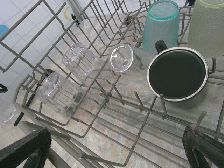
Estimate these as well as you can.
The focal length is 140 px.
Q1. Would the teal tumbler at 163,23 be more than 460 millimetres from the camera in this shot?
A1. No

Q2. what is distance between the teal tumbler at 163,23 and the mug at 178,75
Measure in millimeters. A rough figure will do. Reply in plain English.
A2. That's roughly 109 millimetres.

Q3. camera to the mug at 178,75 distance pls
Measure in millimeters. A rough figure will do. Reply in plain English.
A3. About 186 millimetres from the camera.

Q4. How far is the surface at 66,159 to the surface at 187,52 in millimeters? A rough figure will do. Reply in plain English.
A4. 332 millimetres or so.

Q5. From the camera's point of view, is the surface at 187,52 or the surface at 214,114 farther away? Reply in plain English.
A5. It would be the surface at 214,114.

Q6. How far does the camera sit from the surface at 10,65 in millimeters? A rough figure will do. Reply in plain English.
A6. Depth: 252 millimetres.

